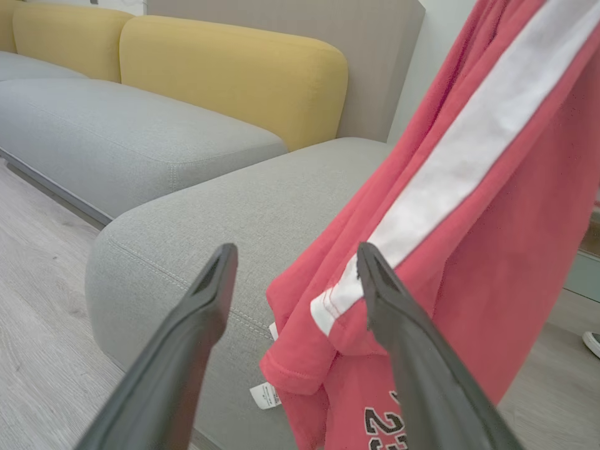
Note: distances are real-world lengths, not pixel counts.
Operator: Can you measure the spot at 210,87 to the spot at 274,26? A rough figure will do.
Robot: 0.40 m
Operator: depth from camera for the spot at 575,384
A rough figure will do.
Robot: 0.78 m
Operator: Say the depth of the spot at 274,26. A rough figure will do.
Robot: 1.30 m
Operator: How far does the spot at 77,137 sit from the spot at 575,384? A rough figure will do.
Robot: 1.54 m
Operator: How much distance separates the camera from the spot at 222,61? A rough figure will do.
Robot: 1.20 m
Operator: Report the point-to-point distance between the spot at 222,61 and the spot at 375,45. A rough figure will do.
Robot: 0.60 m
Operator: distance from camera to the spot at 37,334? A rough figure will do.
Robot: 0.65 m
